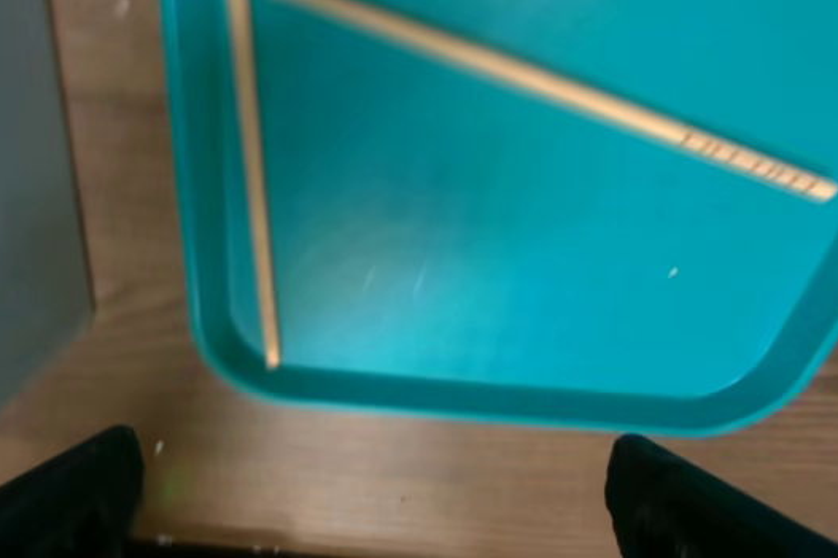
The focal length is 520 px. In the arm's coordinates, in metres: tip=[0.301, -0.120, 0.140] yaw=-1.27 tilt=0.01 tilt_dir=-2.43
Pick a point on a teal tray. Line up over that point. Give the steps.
Teal tray: pixel (543, 274)
Where the gripper would land: (374, 200)
Offset right in the image ≈ 0.079 m
Offset up in the image ≈ -0.035 m
Image right, in the arm's axes = (cos(yaw), sin(yaw)) = (cos(-1.27), sin(-1.27)) = (0.296, -0.955)
Image up, in the arm's axes = (-sin(yaw), cos(yaw)) = (0.955, 0.296)
Move = offset right * image right + offset up * image up = 0.079 * (0.296, -0.955) + (-0.035) * (0.955, 0.296) = (-0.010, -0.086) m
Goal = tip + move = (0.301, -0.120) + (-0.010, -0.086) = (0.291, -0.206) m
Length of the move = sqrt((-0.010)^2 + (-0.086)^2) = 0.087 m
Already lined up (within 0.02 m)? 0.087 >= 0.02, so no
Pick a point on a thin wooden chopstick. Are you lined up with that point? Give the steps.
Thin wooden chopstick: pixel (412, 34)
Where the gripper would land: (374, 200)
Offset right in the image ≈ 0.014 m
Offset up in the image ≈ 0.067 m
Image right, in the arm's axes = (cos(yaw), sin(yaw)) = (cos(-1.27), sin(-1.27)) = (0.296, -0.955)
Image up, in the arm's axes = (-sin(yaw), cos(yaw)) = (0.955, 0.296)
Move = offset right * image right + offset up * image up = 0.014 * (0.296, -0.955) + 0.067 * (0.955, 0.296) = (0.068, 0.006) m
Goal = tip + move = (0.301, -0.120) + (0.068, 0.006) = (0.369, -0.114) m
Length of the move = sqrt(0.068^2 + 0.006^2) = 0.068 m
Lined up (within 0.02 m)? 0.068 >= 0.02, so no
